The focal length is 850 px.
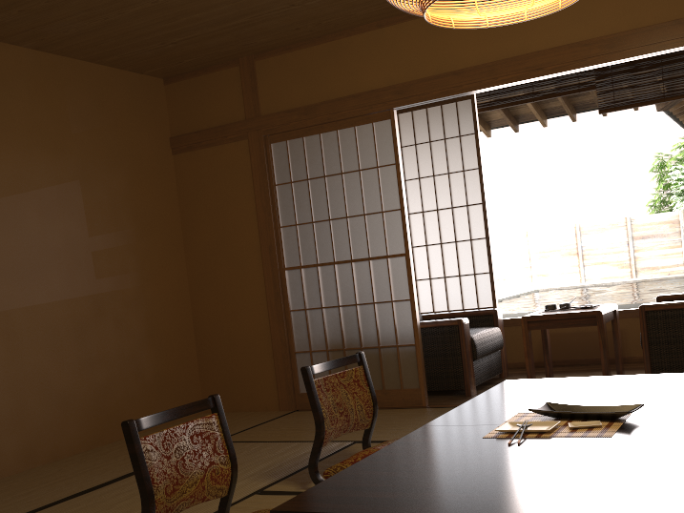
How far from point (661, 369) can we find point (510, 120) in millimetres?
3838

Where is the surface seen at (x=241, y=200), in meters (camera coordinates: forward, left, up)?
(6.05, 0.71, 0.40)

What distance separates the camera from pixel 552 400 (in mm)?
3192

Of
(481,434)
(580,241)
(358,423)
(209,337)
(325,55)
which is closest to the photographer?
(481,434)

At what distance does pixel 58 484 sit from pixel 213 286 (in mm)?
2167

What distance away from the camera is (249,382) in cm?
608

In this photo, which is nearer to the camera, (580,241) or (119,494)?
(119,494)

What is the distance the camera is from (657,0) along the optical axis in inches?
186

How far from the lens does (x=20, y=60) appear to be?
203 inches

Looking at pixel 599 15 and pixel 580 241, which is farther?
pixel 580 241

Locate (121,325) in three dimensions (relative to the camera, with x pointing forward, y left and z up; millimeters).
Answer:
(5636, 1473, -463)

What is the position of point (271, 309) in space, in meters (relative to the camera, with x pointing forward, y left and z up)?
(5.96, 0.50, -0.37)

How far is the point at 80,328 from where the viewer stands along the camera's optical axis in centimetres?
531

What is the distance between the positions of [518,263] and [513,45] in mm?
8258

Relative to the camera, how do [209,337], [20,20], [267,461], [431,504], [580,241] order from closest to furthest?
[431,504] → [267,461] → [20,20] → [209,337] → [580,241]

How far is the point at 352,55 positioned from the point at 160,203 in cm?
175

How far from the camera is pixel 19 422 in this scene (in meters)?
4.81

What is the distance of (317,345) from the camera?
9.65 meters

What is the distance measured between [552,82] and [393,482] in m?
5.17

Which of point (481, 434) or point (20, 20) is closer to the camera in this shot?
point (481, 434)

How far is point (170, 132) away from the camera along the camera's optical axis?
20.8 feet

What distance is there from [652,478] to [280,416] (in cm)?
395

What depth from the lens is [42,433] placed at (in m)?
4.95
